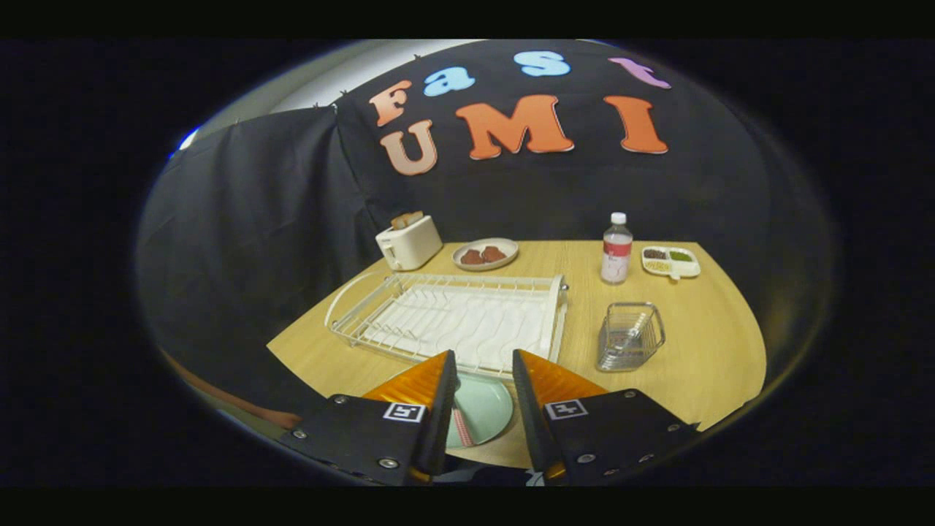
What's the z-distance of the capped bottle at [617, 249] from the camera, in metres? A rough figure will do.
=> 0.36 m
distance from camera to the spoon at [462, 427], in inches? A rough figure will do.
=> 9 in
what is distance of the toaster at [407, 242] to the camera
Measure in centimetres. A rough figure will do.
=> 64 cm
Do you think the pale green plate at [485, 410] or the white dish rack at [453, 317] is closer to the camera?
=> The pale green plate
